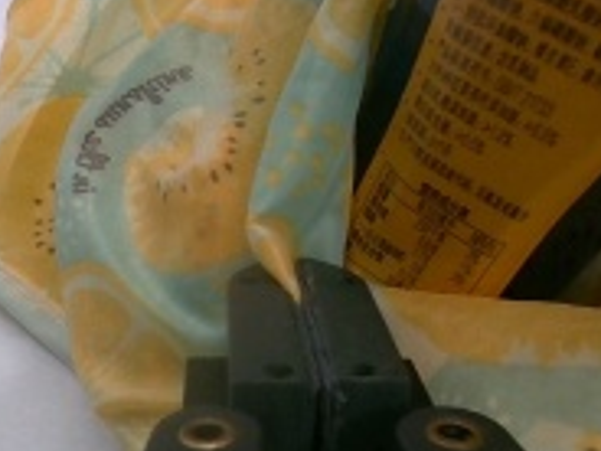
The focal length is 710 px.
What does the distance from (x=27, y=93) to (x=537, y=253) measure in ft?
0.334

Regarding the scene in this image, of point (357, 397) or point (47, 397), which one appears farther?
point (47, 397)

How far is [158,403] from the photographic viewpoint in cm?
10.2

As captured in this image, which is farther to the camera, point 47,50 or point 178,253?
point 47,50

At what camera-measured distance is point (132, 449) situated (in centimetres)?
11.3

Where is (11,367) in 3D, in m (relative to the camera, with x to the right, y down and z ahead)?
(-0.058, 0.028, 0.136)

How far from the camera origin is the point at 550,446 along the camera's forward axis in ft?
0.287

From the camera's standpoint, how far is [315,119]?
95mm

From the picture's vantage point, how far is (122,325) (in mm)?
105

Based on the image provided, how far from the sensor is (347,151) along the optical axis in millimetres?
96

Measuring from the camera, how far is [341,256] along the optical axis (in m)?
0.100

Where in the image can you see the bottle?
(547, 63)

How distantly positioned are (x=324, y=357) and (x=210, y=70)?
0.058 m

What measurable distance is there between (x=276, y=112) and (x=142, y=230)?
0.027 meters

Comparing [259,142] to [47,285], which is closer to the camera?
[259,142]

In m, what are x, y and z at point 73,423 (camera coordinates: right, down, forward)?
(-0.044, 0.038, 0.132)

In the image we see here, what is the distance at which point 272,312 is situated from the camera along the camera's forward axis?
9.0cm

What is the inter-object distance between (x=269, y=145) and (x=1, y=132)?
0.070 meters
